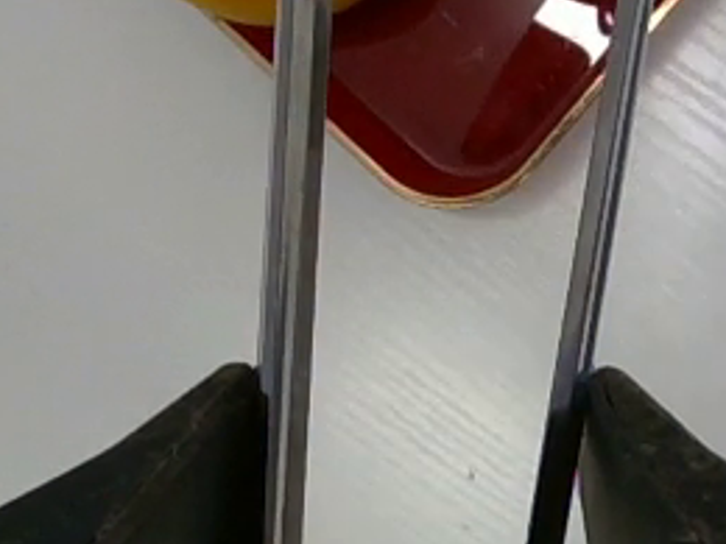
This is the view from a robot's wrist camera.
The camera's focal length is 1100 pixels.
1. The red tray located at (462,115) — depth?
About 11.8 inches.
2. Pixel (682,285) — depth?
About 11.1 inches.
3. Pixel (238,305) — depth?
About 13.2 inches.
4. Pixel (135,405) — depth?
About 13.8 inches.
5. Pixel (121,531) — depth?
About 3.6 inches.
6. Pixel (529,497) — depth?
About 11.8 inches.
